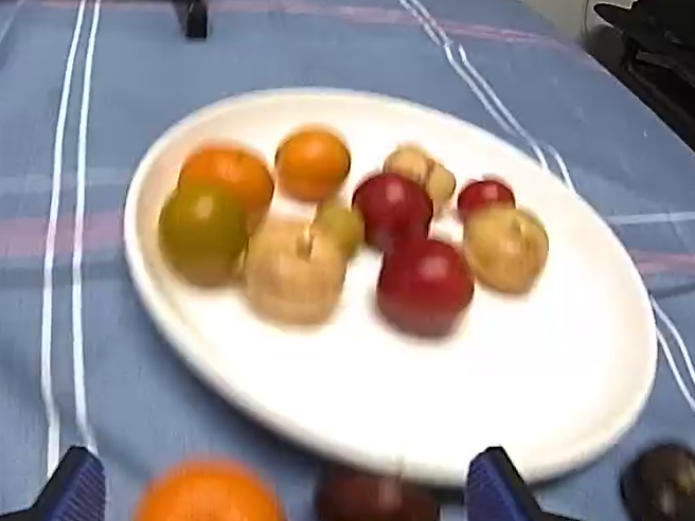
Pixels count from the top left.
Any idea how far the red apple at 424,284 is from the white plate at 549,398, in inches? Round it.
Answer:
Best guess: 3 inches.
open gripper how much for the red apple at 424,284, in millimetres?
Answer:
I'd put it at 39 millimetres.
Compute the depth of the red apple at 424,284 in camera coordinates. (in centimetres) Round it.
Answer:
Depth: 26 centimetres.
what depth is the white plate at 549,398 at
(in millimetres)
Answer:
Depth: 270 millimetres.
